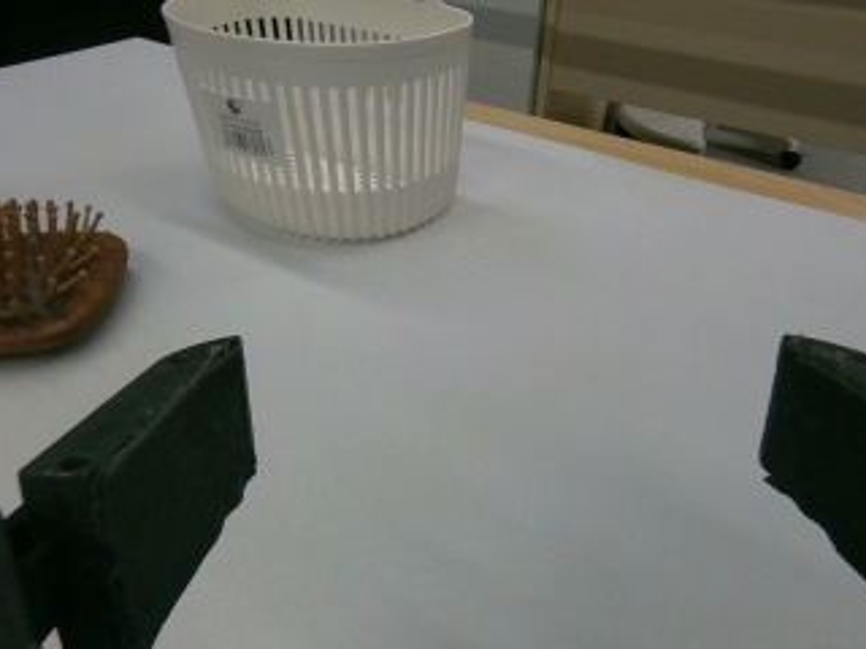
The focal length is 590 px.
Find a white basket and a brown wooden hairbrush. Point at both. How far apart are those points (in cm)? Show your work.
White basket: pixel (323, 79), depth: about 25.4 cm
Brown wooden hairbrush: pixel (4, 269), depth: about 23.5 cm
Gap in the image plane: about 15.0 cm
Depth gap = 25.4 - 23.5 = 1.9 cm
Distance = sqrt(gap in the image plane^2 + depth gap^2) = sqrt(15.0^2 + 1.9^2) = 15.1 cm
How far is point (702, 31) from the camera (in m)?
1.231
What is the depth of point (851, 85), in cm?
115.6
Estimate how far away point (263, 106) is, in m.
0.265
